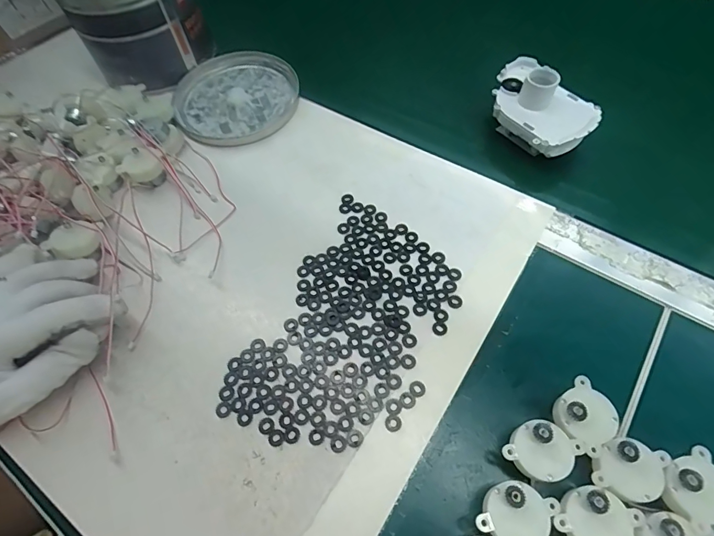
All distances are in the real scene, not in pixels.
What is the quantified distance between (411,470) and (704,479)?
15.5 cm

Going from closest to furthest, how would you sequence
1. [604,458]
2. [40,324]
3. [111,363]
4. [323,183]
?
1. [604,458]
2. [40,324]
3. [111,363]
4. [323,183]

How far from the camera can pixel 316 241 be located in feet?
1.083

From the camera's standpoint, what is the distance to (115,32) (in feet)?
1.196

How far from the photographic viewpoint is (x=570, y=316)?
0.300m

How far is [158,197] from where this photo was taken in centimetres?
35.9

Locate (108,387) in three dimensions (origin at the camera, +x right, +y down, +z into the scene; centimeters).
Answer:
(-17.3, 8.3, 27.6)

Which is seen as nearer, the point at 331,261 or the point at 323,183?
the point at 331,261

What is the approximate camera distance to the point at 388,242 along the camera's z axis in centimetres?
33.3

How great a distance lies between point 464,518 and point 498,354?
0.105m

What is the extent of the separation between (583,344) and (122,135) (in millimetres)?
419

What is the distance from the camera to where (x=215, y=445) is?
259 mm

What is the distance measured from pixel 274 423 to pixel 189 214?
0.193 m

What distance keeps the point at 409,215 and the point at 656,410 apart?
0.216 meters

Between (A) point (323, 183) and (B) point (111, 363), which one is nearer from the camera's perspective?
(B) point (111, 363)

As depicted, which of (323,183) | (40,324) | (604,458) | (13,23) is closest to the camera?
(604,458)

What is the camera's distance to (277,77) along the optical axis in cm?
43.9

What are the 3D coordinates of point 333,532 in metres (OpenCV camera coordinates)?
(-0.014, 0.154, 0.235)

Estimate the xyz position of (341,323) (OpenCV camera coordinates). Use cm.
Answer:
(-1.2, 4.1, 29.8)

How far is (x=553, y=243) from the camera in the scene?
1.080 feet

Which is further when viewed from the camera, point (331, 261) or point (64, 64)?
point (64, 64)

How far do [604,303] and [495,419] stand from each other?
12.5cm

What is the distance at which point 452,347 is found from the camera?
288mm
